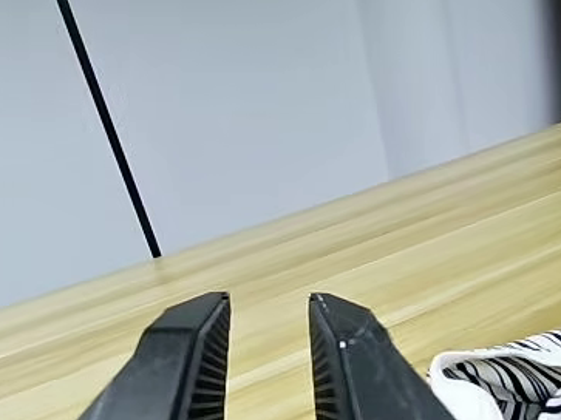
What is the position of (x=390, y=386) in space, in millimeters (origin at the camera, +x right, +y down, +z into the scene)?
(15, 25, 62)

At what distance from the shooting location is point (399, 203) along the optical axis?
737 mm

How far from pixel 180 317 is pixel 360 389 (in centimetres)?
3.3

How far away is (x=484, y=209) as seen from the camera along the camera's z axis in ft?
1.886

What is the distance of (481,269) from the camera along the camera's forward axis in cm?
39.2

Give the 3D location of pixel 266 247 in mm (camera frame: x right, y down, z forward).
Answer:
(-21, 57, 698)

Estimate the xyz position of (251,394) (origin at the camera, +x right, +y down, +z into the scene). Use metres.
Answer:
(-0.019, 0.121, 0.293)

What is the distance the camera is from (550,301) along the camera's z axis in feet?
1.002

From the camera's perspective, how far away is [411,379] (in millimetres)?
63

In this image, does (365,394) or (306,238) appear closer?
(365,394)

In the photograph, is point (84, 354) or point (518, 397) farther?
point (84, 354)

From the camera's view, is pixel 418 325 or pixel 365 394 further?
pixel 418 325

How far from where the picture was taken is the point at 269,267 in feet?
1.904

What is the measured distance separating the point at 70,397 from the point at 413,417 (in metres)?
0.378

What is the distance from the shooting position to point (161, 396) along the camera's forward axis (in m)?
0.060

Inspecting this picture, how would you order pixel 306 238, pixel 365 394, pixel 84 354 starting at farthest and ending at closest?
1. pixel 306 238
2. pixel 84 354
3. pixel 365 394

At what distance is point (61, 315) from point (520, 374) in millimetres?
601

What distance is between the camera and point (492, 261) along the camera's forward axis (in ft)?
1.317

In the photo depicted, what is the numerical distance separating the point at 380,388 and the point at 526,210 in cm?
52.6

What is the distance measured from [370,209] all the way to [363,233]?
0.506ft

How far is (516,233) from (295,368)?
0.275 meters

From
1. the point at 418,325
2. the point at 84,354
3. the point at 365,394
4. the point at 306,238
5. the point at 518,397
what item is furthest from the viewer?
the point at 306,238

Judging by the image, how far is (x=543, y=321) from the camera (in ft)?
0.928
